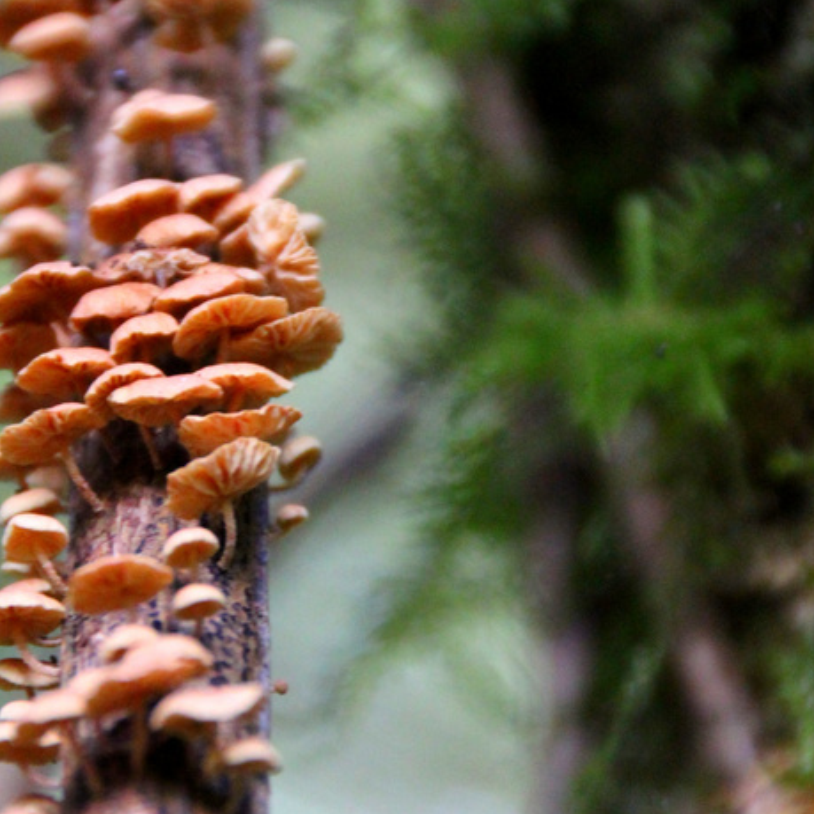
The overall length of the mushroom seen at [236, 426] works out to 0.5 inches.
The distance from the mushroom seen at [236, 426] to the small mushroom cap seen at [142, 674] is 1.1 inches.
At its longest, the small mushroom cap seen at [142, 674] measures roughly 0.5 inches.
